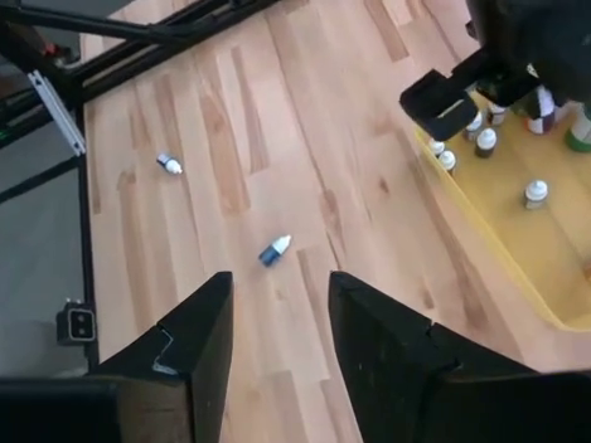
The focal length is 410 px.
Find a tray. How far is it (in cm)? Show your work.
Position in the image: (550, 239)
Edges: (539, 136), (573, 328)
Size in the image = √((573 − 539)² + (328 − 136)²) = 195 px
True size ≈ 20.7 cm
Distance = focal length × true size ÷ size in the image = 410 × 20.7 ÷ 195 = 43.5 cm
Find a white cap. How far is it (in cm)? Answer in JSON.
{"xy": [536, 193], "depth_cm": 40.3}
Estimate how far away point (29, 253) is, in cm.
193.0
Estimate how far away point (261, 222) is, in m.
0.55
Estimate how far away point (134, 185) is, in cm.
66.2
